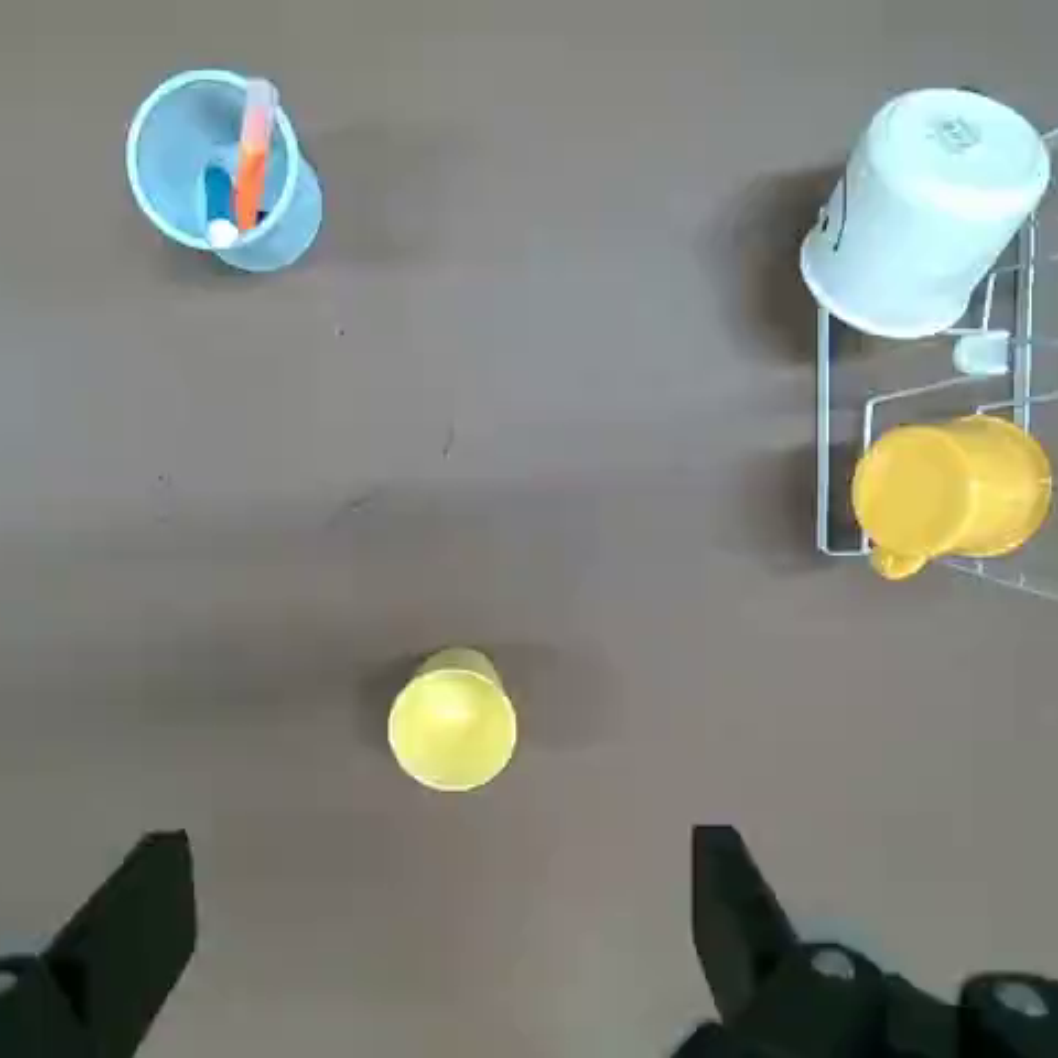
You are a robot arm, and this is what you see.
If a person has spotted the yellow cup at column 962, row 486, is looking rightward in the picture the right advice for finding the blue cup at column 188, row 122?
No.

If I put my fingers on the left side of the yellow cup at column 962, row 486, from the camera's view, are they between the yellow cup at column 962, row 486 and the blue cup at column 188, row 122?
Yes.

